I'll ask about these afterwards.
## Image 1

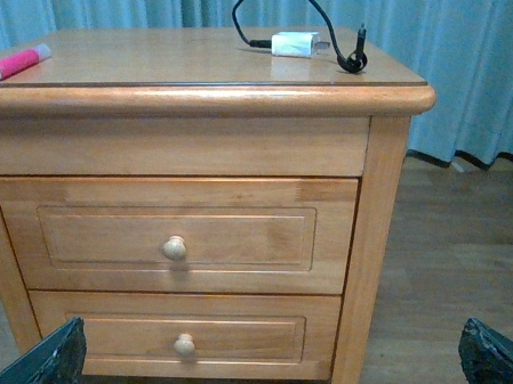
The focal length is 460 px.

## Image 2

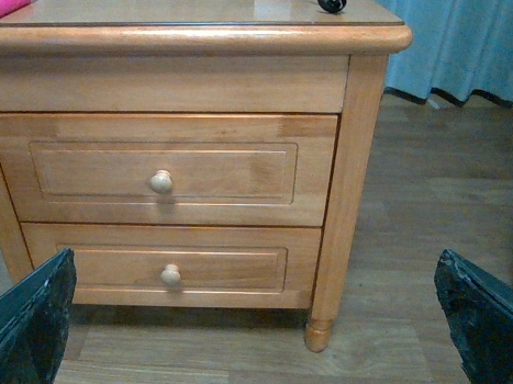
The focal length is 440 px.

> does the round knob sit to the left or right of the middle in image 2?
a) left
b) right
a
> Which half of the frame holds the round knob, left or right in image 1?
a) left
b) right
a
